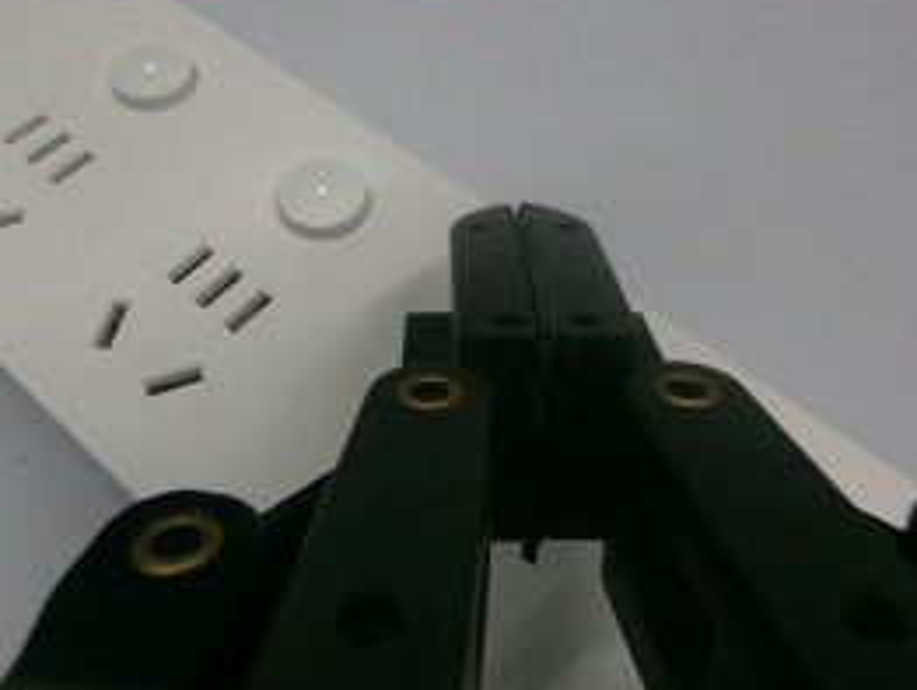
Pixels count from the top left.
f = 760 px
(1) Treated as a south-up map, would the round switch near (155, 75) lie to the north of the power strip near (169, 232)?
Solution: no
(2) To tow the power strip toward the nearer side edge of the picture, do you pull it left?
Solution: yes
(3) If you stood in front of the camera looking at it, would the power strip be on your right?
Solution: yes
